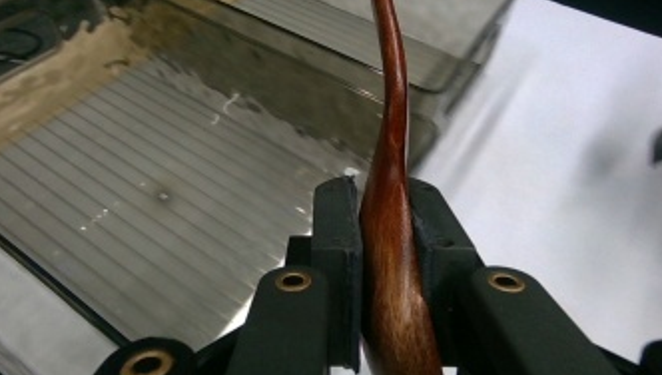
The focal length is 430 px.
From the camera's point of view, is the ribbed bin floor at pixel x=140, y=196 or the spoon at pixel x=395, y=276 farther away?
The ribbed bin floor.
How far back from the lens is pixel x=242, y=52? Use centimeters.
26.3 cm.
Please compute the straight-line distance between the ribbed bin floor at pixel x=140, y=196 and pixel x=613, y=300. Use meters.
0.280 m.
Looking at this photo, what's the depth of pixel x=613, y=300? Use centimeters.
24.0 cm.
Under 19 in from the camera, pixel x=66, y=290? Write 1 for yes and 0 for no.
1
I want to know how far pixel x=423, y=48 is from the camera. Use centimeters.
37.0 cm.
